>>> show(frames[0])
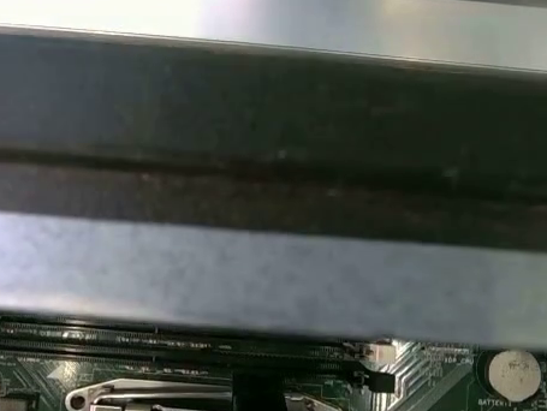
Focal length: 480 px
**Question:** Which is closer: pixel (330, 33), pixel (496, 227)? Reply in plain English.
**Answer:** Pixel (496, 227) is nearer the lens.

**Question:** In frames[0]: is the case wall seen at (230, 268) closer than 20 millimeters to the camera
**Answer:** no

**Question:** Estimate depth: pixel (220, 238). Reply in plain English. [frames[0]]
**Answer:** It's about 32 millimeters away.

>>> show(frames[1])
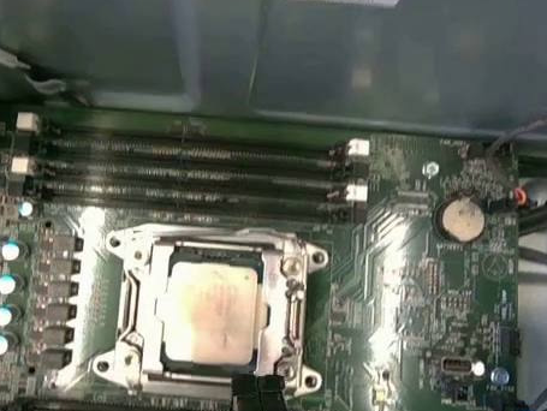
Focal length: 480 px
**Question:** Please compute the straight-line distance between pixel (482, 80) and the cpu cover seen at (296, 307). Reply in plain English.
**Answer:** I get 117 millimeters.

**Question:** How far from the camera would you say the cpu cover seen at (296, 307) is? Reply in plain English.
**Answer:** 214 millimeters from the camera.

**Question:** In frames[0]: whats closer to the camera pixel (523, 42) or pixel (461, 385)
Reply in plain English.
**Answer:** Pixel (461, 385) is nearer the lens.

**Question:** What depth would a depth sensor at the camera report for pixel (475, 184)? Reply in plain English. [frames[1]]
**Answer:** Approximately 239 millimeters.

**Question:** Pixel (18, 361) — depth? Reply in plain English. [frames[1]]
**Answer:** 201 millimeters from the camera.

